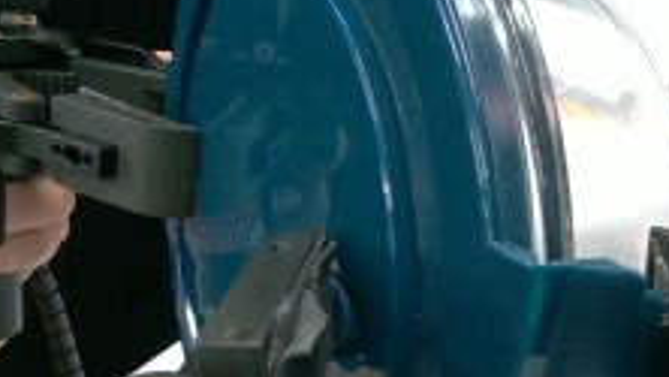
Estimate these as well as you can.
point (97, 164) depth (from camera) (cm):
16.5
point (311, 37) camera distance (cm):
11.0
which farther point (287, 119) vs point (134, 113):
point (134, 113)
